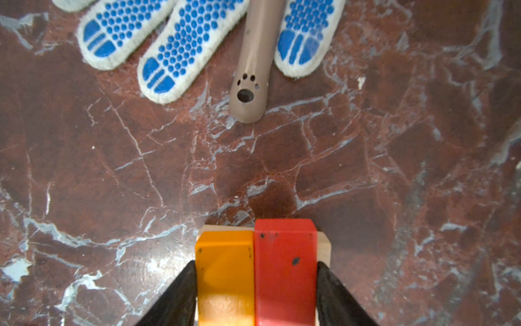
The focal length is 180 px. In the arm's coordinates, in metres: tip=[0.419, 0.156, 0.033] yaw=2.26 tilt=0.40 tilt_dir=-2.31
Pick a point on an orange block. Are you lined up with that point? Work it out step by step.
Orange block: at (225, 271)
Spot straight below the gripper: (252, 269)
Error right in the image ≈ -0.012 m
Error up in the image ≈ 0.005 m
Image right, in the arm's axes = (cos(yaw), sin(yaw)) = (cos(2.26), sin(2.26)) = (-0.636, 0.772)
Image up, in the arm's axes = (-sin(yaw), cos(yaw)) = (-0.772, -0.636)
Move = error right × image right + error up × image up = -0.012 × (-0.636, 0.772) + 0.005 × (-0.772, -0.636) = (0.004, -0.012) m
Goal = tip + move = (0.419, 0.156) + (0.004, -0.012) = (0.423, 0.144) m
Distance to move = √(0.004² + (-0.012)²) = 0.013 m
Lined up (within 0.02 m)? 0.013 < 0.02, so yes
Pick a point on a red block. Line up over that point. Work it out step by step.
Red block: at (284, 262)
Spot straight below the gripper: (252, 269)
Error right in the image ≈ 0.016 m
Error up in the image ≈ 0.009 m
Image right, in the arm's axes = (cos(yaw), sin(yaw)) = (cos(2.26), sin(2.26)) = (-0.636, 0.772)
Image up, in the arm's axes = (-sin(yaw), cos(yaw)) = (-0.772, -0.636)
Move = error right × image right + error up × image up = 0.016 × (-0.636, 0.772) + 0.009 × (-0.772, -0.636) = (-0.017, 0.007) m
Goal = tip + move = (0.419, 0.156) + (-0.017, 0.007) = (0.402, 0.163) m
Distance to move = √((-0.017)² + 0.007²) = 0.018 m
Lined up before moving (within 0.02 m)? 0.018 < 0.02, so yes
